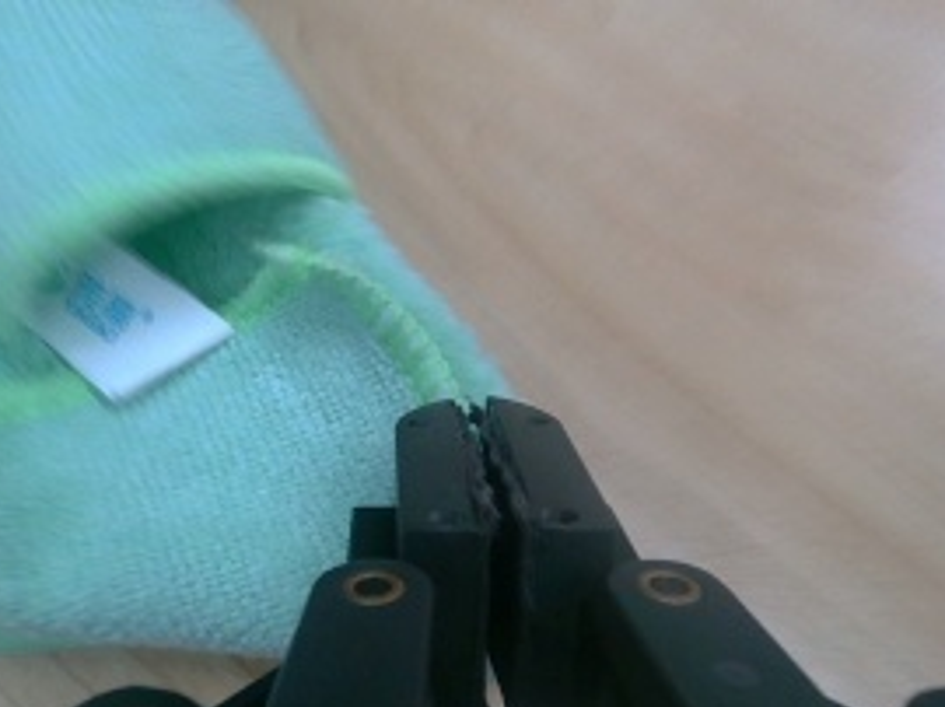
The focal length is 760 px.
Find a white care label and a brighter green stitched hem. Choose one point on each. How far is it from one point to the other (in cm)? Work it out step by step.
White care label: at (124, 323), depth ≈ 12.3 cm
Brighter green stitched hem: at (131, 204), depth ≈ 10.9 cm
Offset across the image ≈ 1.7 cm
Depth offset = 12.3 - 10.9 = 1.4 cm
Total distance = √(offset across the image² + depth offset²) = √(1.7² + 1.4²) = 2.2 cm
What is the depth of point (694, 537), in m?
0.13
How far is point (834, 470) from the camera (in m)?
0.14
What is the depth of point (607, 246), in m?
0.16
